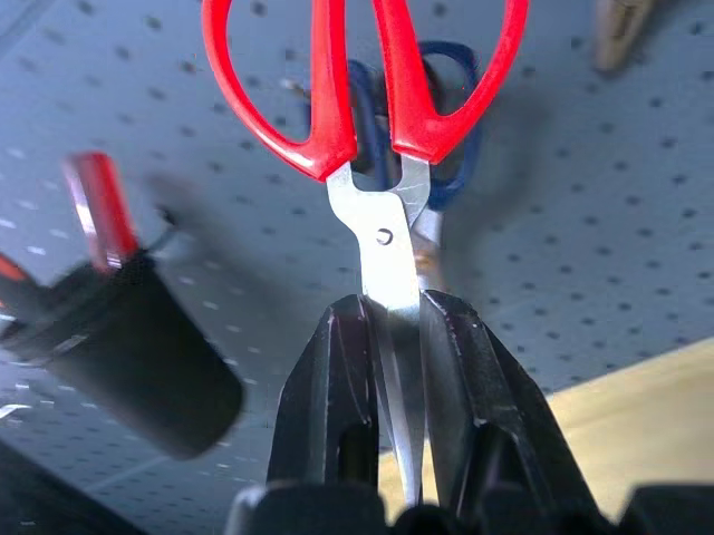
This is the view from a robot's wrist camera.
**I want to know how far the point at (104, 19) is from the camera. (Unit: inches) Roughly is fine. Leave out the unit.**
9

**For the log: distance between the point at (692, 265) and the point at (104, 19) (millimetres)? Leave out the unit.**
366

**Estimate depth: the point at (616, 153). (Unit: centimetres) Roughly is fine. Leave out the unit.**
24

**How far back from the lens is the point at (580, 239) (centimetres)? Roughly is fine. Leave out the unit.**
27

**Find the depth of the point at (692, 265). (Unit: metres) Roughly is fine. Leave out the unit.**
0.27

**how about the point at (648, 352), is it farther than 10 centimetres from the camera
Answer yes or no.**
yes

